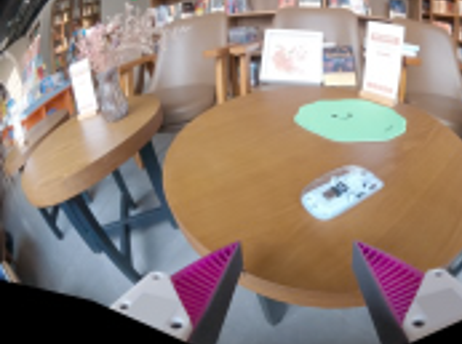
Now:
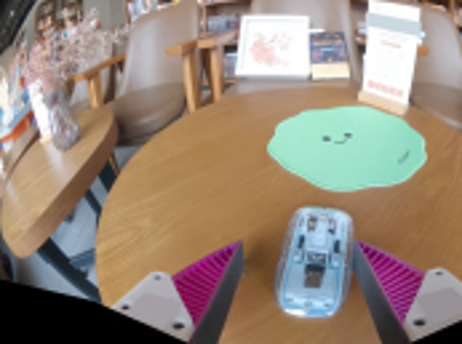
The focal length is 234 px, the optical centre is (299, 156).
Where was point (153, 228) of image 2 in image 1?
[215, 157]
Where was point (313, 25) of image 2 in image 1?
[326, 39]
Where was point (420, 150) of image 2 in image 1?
[401, 125]
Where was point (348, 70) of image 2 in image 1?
[354, 79]
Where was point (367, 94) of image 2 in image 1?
[366, 92]
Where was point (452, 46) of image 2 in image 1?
[448, 58]
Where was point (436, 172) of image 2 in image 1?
[412, 137]
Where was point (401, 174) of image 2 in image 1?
[386, 136]
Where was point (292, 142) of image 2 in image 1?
[311, 117]
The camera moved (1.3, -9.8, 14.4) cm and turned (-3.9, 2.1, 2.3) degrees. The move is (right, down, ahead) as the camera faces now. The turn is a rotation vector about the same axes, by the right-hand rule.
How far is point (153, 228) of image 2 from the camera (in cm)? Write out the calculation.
In image 1: (215, 157)
Lens distortion: too large to triangulate
Estimated depth ~ 21.6 cm
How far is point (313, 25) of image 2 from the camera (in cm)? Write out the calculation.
In image 1: (326, 39)
Lens distortion: too large to triangulate
Estimated depth ~ 93.0 cm
